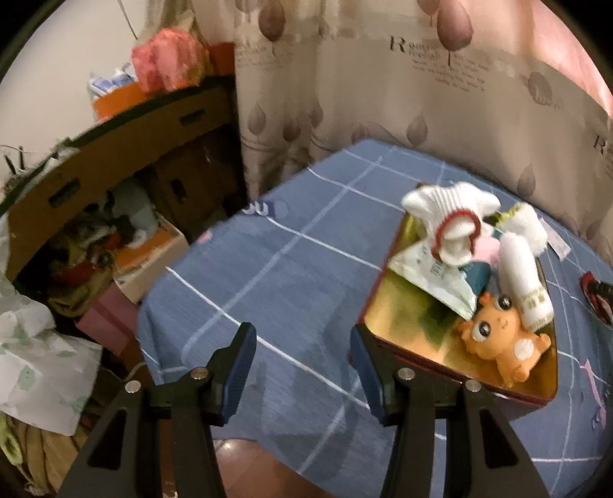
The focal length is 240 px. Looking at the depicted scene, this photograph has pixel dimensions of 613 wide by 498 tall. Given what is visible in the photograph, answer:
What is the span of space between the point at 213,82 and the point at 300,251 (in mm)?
658

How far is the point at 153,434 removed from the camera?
0.051 metres

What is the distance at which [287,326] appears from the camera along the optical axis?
18.2 cm

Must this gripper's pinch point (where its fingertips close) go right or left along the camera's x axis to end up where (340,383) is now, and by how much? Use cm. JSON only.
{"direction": "right", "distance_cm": 2.7}

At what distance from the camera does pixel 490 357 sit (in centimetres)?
12.9

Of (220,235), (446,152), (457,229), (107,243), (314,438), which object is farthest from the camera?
(107,243)

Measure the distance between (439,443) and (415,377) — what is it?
108 mm

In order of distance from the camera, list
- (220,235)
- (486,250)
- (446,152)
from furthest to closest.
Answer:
(446,152) > (220,235) > (486,250)

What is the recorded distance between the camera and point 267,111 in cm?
50.4

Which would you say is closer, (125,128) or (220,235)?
(220,235)

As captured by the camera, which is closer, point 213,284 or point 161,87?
point 213,284

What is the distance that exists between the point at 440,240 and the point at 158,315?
24.9 cm

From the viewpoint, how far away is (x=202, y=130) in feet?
1.904

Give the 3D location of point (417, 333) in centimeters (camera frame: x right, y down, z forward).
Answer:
(9.6, 5.7, 17.2)

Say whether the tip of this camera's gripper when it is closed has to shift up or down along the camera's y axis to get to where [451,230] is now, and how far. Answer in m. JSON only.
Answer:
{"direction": "up", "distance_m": 0.059}

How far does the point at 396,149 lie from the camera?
0.461 metres

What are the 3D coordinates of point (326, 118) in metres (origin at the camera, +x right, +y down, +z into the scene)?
(0.060, -0.361, 0.500)

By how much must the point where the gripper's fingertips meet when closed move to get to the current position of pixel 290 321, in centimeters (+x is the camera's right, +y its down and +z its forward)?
(-0.9, 1.2, 5.5)

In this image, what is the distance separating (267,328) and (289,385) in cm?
5.1

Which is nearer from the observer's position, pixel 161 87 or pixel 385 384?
pixel 385 384

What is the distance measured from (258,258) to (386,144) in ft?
1.480

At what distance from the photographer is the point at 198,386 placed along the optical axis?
0.067 metres

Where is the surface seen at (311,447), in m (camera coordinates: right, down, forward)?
(0.006, 0.116, 0.116)

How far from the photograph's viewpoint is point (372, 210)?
0.295 m

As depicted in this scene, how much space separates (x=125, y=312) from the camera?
643 millimetres

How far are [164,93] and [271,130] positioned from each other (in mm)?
329

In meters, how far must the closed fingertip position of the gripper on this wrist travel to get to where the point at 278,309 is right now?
0.066
